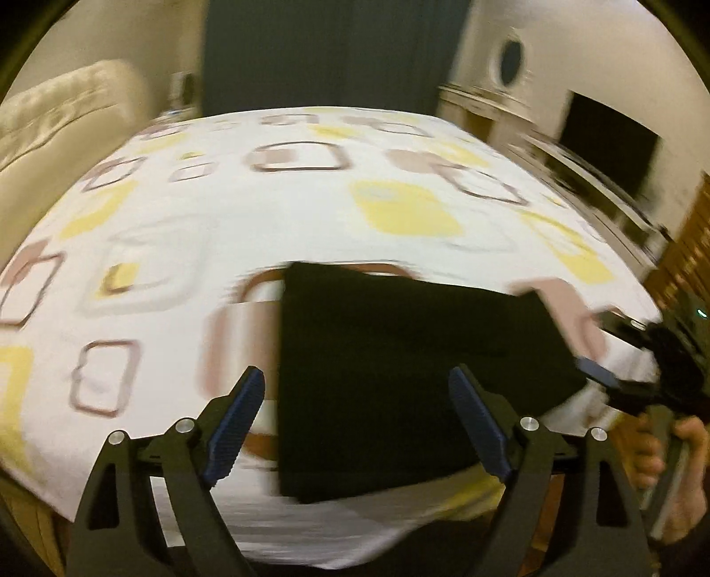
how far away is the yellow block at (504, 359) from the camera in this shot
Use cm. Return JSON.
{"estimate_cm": null}

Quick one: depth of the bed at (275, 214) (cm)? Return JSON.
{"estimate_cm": 42.7}

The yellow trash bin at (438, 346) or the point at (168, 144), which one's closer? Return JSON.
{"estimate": null}

